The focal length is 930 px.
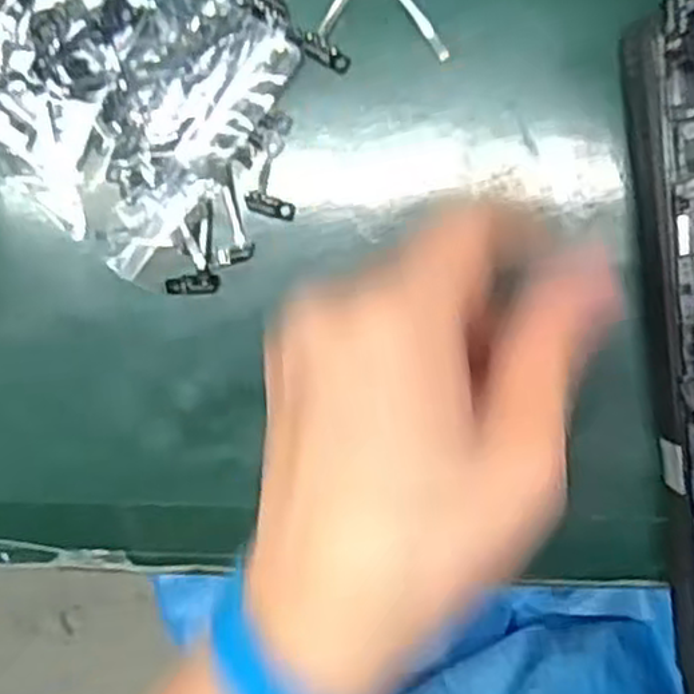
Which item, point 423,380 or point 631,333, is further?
point 631,333

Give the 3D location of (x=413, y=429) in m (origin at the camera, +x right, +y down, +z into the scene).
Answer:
(0.015, 0.018, 0.216)

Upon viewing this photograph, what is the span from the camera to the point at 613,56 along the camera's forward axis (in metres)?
0.31

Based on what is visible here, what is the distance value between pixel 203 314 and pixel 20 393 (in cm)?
7.8

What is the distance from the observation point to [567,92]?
12.52 inches

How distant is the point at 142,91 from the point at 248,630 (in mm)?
185

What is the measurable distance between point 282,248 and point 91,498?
118 mm

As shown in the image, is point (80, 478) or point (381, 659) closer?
point (381, 659)

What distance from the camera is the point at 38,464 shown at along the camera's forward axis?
349 millimetres

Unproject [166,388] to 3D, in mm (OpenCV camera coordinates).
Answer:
(-66, 15, 336)

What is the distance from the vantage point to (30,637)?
1.19 meters

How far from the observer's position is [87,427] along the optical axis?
34.4cm

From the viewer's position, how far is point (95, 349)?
1.108ft

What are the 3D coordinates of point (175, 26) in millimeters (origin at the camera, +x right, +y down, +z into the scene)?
(-60, -112, 317)

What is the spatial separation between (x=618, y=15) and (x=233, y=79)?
0.423 feet

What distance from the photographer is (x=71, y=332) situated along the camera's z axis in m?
0.34

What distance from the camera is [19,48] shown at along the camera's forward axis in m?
0.32

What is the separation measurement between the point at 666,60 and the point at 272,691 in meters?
0.22

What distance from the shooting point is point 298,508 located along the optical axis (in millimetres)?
233

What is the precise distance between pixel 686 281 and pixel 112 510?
21.5 centimetres
